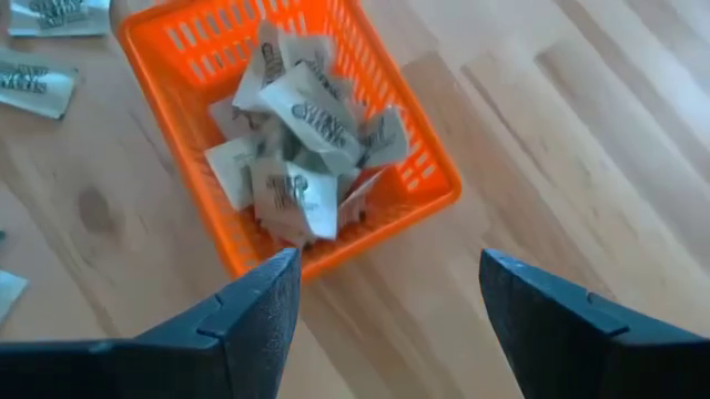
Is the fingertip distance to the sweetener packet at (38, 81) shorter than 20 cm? no
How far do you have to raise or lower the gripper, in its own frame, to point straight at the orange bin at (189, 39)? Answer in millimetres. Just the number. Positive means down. -70
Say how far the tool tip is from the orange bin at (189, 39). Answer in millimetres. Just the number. 171
